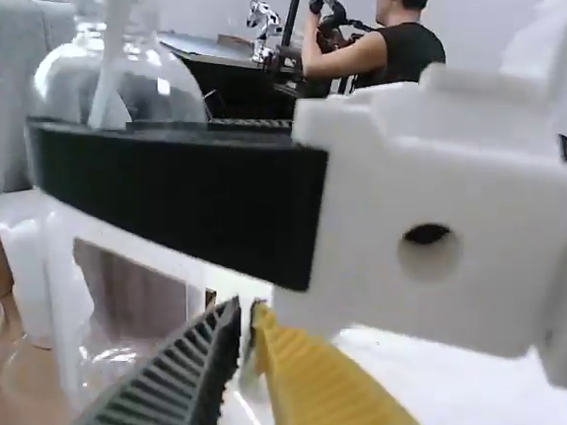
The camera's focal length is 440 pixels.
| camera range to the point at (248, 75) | 2035 mm |
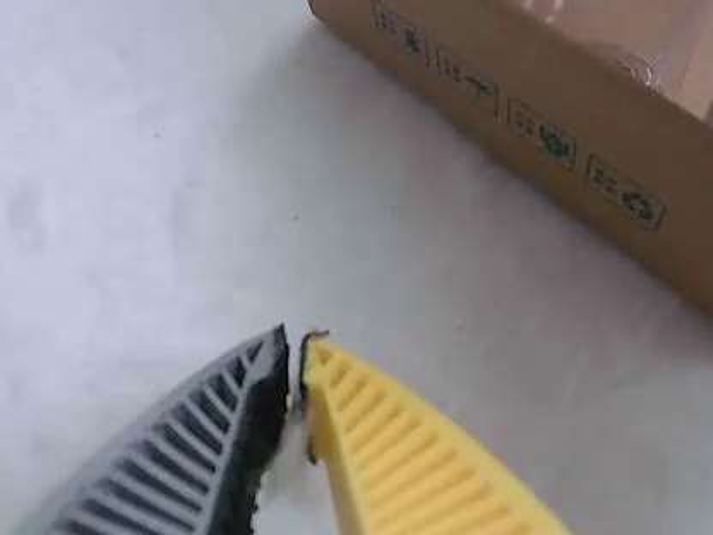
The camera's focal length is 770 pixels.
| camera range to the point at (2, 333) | 197 mm |
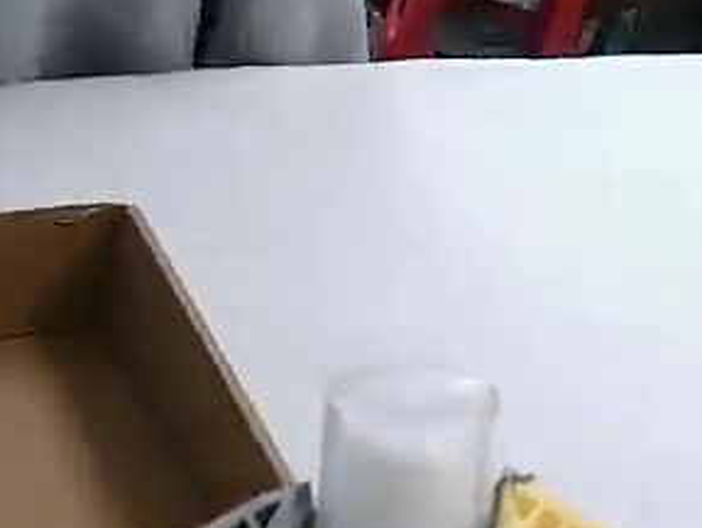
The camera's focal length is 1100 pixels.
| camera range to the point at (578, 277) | 468 mm |
